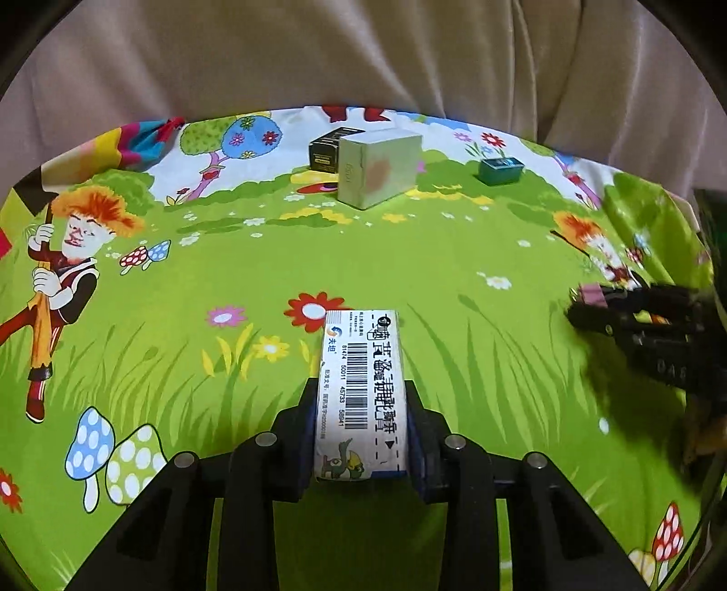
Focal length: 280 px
Question: The pale green box at <380, 166> remains still. In the picture, must the white barcoded box at <359, 391> travel down or up to get to it? Format: JSON
Answer: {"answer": "up"}

Question: To get to the pale green box at <380, 166>, which way along the depth axis does the white barcoded box at <359, 391> move, closer to the camera or farther from it? Format: JSON
Answer: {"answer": "farther"}

Question: Is the white barcoded box at <359, 391> narrow enough to fit between gripper fingers that open to 6 centimetres? Format: JSON
Answer: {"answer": true}

